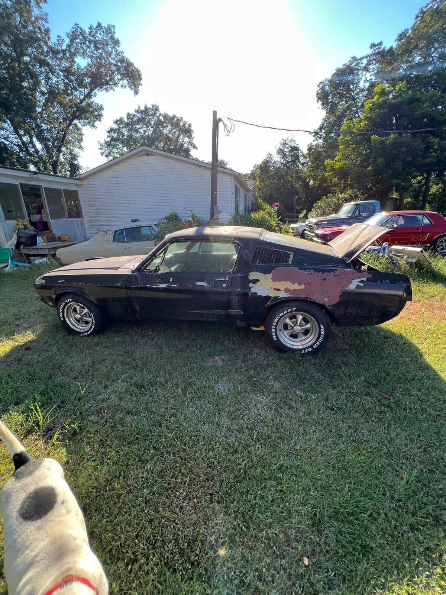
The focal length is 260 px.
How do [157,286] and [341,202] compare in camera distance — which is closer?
[157,286]

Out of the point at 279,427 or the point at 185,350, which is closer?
the point at 279,427

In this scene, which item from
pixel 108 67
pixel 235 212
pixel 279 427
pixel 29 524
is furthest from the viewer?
pixel 108 67

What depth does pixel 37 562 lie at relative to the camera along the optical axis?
1029 mm

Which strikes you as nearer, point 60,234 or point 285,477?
point 285,477

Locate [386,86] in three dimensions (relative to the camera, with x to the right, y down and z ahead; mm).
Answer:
(12227, -15788, 19531)

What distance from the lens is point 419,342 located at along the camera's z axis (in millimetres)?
3494

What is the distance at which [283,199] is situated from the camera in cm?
3122

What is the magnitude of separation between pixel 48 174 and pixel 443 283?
46.5 ft

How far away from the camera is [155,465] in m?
1.92

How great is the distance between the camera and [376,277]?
2.93m

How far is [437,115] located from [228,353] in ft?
80.0

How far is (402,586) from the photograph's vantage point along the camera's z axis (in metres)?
1.33

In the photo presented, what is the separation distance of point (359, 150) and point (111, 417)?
78.9ft

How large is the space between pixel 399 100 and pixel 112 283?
943 inches

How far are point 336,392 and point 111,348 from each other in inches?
109

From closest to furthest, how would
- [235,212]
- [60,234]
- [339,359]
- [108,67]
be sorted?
[339,359], [60,234], [235,212], [108,67]

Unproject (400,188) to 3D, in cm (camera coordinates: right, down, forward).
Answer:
(1339, -822, 1973)

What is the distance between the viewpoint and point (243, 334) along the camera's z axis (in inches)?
149

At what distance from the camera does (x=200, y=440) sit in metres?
2.12

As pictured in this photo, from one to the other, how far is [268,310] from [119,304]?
1.97 meters

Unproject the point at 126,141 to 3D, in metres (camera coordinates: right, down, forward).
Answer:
(-11.15, -17.91, 30.05)

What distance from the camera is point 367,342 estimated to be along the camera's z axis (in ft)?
11.4
